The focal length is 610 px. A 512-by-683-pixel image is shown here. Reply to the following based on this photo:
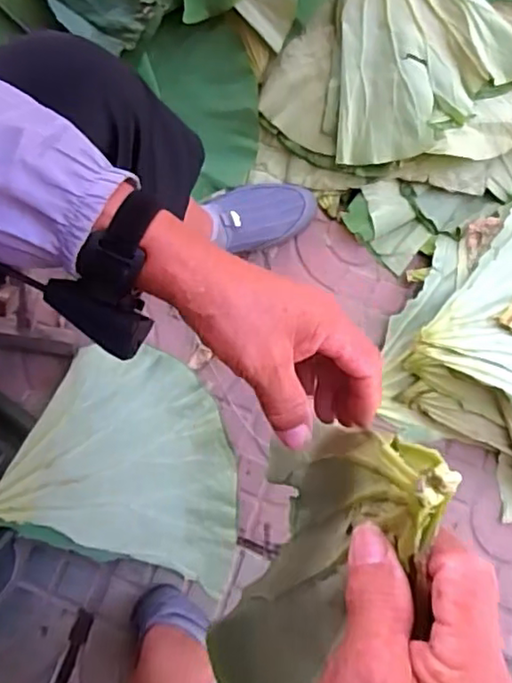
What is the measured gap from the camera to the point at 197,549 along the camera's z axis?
33.18 inches

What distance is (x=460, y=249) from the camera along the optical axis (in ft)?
2.903

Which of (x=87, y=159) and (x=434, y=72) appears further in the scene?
(x=434, y=72)

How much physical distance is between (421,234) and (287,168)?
228 millimetres

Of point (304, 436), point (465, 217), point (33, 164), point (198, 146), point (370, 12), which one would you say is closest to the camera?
point (33, 164)

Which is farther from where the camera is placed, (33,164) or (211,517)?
(211,517)

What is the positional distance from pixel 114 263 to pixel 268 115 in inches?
25.00

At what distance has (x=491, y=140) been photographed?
868 millimetres

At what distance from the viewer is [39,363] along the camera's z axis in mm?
874

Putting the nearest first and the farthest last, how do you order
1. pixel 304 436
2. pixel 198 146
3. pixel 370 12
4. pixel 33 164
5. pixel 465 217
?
1. pixel 33 164
2. pixel 304 436
3. pixel 198 146
4. pixel 370 12
5. pixel 465 217

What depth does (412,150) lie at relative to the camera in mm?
861

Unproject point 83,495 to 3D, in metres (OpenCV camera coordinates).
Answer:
(-0.212, 0.182, 0.776)

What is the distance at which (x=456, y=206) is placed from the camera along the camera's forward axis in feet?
3.025

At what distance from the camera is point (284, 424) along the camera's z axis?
1.243 ft

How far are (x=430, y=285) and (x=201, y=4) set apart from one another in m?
0.545

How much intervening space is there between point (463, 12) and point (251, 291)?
71.3 centimetres

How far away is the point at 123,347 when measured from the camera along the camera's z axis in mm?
402

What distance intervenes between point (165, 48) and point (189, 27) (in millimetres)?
57

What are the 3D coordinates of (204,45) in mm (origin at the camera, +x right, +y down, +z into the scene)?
(-80, -466, 894)

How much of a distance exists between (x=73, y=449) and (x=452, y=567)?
590 mm

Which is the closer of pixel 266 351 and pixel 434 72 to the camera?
pixel 266 351

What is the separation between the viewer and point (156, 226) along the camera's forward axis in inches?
14.27

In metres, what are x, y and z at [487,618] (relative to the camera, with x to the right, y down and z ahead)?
(0.095, 0.111, 0.280)
